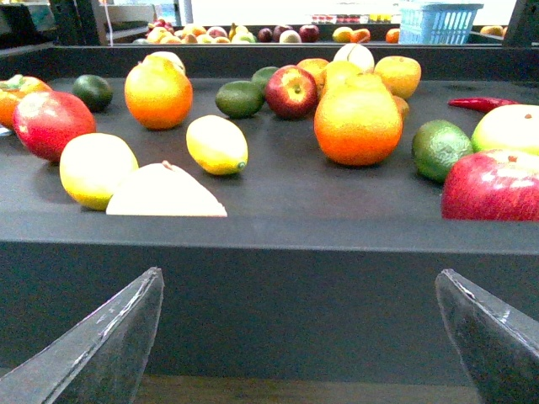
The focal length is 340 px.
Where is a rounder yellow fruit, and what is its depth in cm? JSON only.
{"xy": [98, 168], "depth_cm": 28.3}
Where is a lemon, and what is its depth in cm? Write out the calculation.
Pixel: (217, 143)
Endpoints: (186, 145), (247, 145)
Apparent size = 247 - 186 = 61 px
Physical size ≈ 6.6 cm
Depth = focal length * physical size / apparent size = 340 * 6.6 / 61 = 36.8 cm
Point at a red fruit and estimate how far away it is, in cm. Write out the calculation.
Pixel: (47, 125)
Endpoints: (22, 144), (79, 98)
Apparent size = sqrt((79 - 22)^2 + (144 - 98)^2) = 73 px
Physical size ≈ 8.1 cm
Depth = focal length * physical size / apparent size = 340 * 8.1 / 73 = 37.7 cm
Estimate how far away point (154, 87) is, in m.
0.459
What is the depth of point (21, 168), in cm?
38.2
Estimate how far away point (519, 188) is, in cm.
21.0
